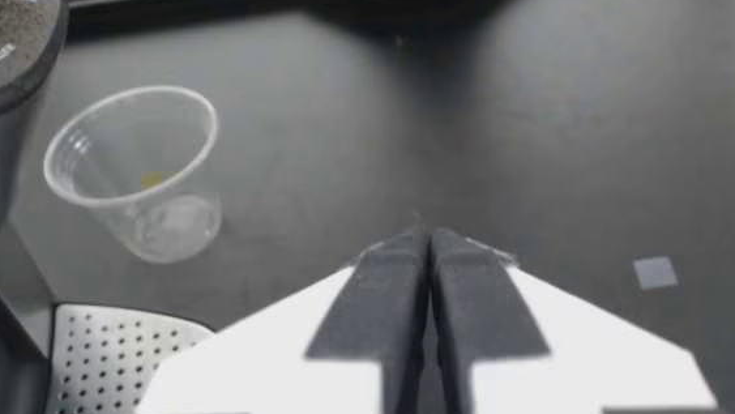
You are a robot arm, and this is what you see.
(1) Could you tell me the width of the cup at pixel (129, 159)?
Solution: 8.2 cm.
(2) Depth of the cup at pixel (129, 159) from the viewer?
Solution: 48.3 cm.
